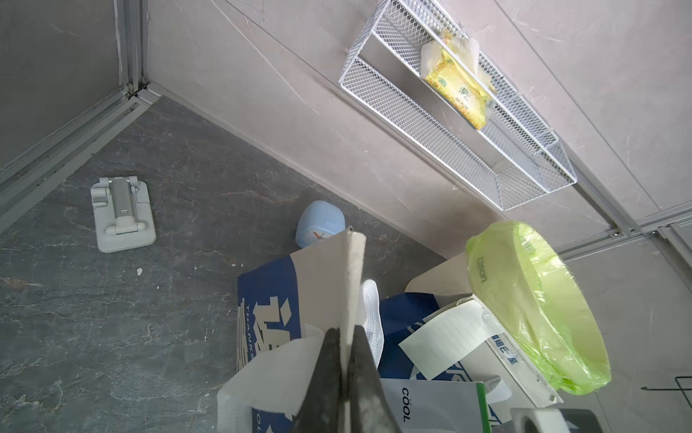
Query: At what distance from the camera does the spot at (x=578, y=106) appear? In centimetres, please. Roughly is fine.
Result: 46 cm.
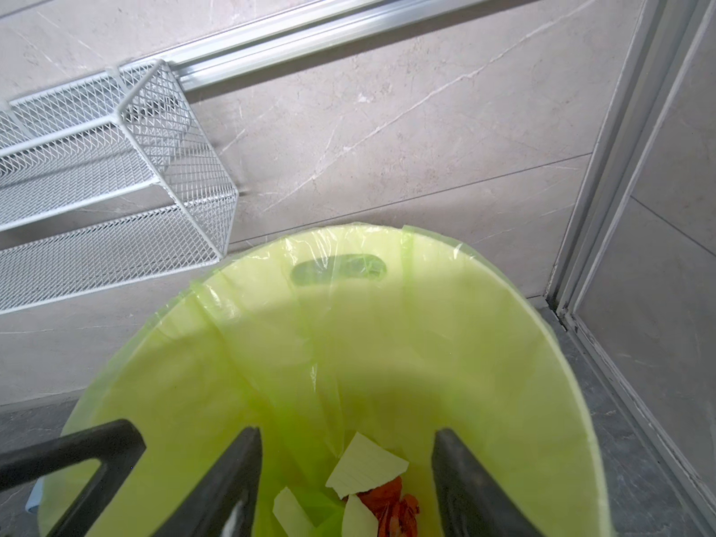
Query: At what distance from the camera does the spot at (x=241, y=341) appear? In centimetres, please. Roughly is fine.
Result: 24 cm.
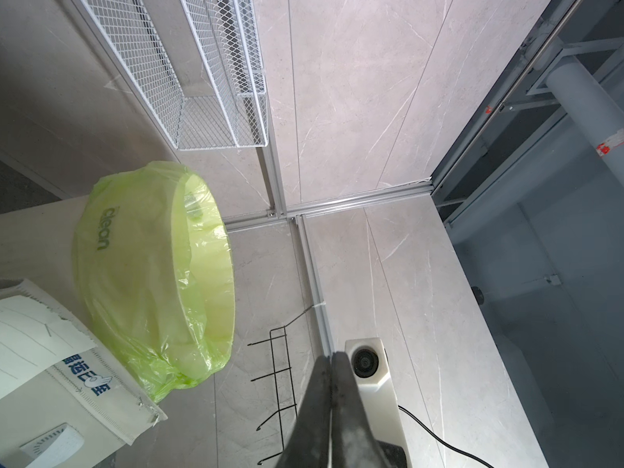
Query: At what distance from the camera does the spot at (x=82, y=395) appear? In centimetres, please. Roughly is fine.
Result: 22 cm.
